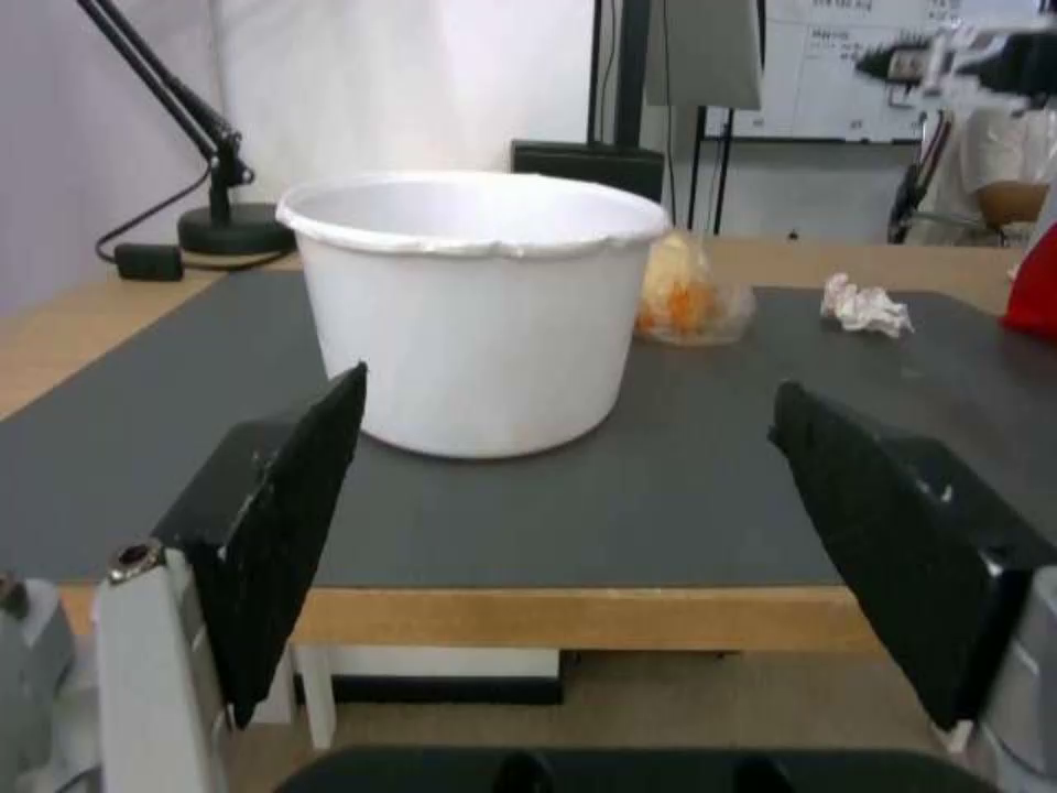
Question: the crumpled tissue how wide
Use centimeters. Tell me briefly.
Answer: I'd estimate 4.1 cm.

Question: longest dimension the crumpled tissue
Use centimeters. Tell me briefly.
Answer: 8.8 cm end to end.

